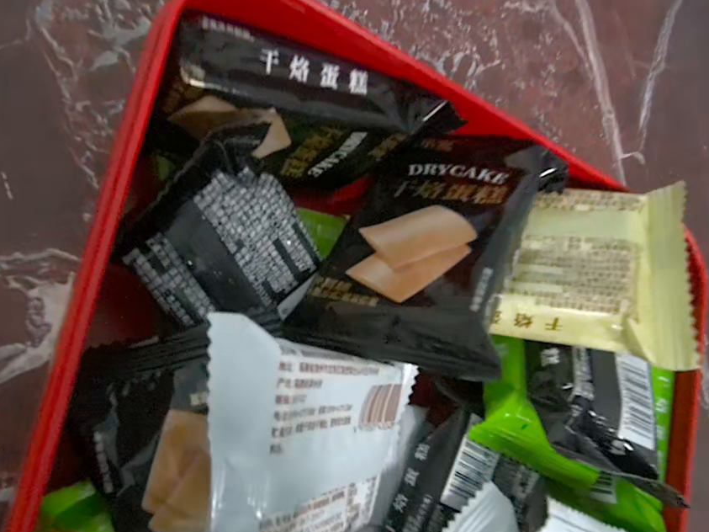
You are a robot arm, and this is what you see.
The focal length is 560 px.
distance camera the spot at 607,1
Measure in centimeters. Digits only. 29.7
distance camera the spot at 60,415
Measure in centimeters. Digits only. 9.4
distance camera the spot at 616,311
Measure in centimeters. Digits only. 15.8
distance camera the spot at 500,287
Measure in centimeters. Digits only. 14.0
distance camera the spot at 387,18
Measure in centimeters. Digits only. 22.5
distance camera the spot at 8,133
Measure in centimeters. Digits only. 14.8
